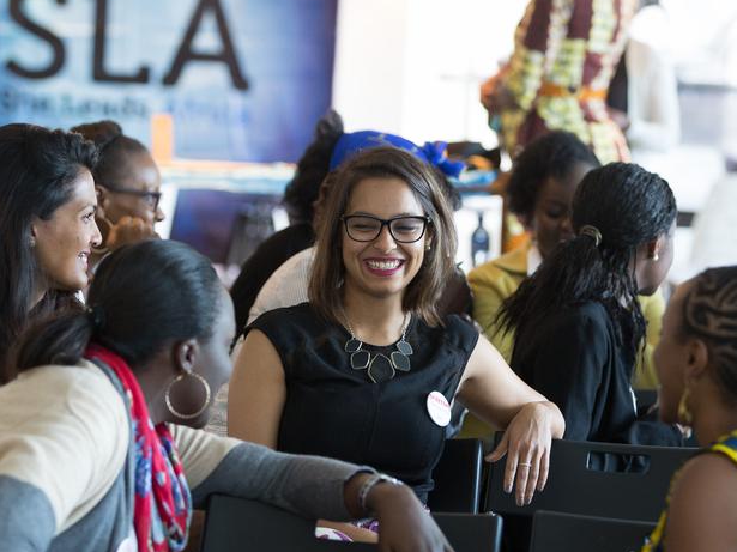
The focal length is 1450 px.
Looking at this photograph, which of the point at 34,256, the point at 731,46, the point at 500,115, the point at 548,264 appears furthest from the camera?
the point at 731,46

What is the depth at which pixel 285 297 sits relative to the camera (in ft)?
11.1

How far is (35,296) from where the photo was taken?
2722 millimetres

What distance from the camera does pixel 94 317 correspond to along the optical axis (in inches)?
79.9

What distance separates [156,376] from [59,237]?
31.8 inches

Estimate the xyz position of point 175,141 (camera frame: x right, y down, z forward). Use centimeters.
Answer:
(-125, -87, 947)

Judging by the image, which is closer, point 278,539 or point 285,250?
point 278,539

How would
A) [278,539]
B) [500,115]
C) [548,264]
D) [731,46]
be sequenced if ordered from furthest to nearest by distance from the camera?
1. [731,46]
2. [500,115]
3. [548,264]
4. [278,539]

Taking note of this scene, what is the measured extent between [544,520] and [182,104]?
7329 mm

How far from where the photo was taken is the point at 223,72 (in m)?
9.42

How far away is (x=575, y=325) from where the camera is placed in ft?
10.4

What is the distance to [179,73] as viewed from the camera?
9.38m

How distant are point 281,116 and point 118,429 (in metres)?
7.64

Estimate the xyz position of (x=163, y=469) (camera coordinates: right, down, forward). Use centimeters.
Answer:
(-29, 28, 208)

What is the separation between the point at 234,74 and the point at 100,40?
875 millimetres

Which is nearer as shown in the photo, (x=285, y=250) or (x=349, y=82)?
(x=285, y=250)

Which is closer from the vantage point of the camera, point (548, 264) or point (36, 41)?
point (548, 264)

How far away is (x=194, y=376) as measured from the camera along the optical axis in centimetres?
207

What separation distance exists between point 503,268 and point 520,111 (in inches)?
57.9

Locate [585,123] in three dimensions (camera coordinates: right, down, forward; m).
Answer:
(0.83, -0.58, 5.55)

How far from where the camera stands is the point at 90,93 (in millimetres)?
9322

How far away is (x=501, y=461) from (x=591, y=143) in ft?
9.44

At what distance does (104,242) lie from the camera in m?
3.92
